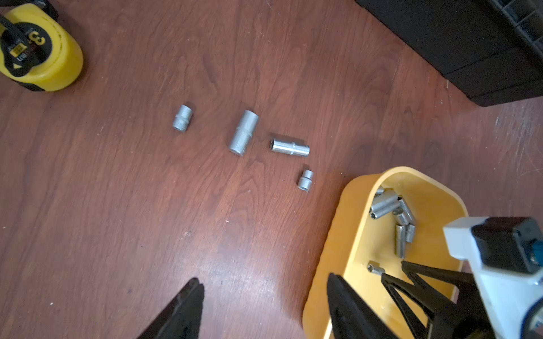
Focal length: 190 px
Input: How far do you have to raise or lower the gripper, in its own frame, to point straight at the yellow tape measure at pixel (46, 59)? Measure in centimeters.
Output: Up: 9.6 centimeters
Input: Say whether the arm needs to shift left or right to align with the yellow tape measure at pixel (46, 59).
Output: Left
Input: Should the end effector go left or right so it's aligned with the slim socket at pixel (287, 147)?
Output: Right
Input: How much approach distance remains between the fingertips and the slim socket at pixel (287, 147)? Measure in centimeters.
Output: 15.6 centimeters
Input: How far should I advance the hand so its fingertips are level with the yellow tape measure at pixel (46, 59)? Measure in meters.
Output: 0.116 meters
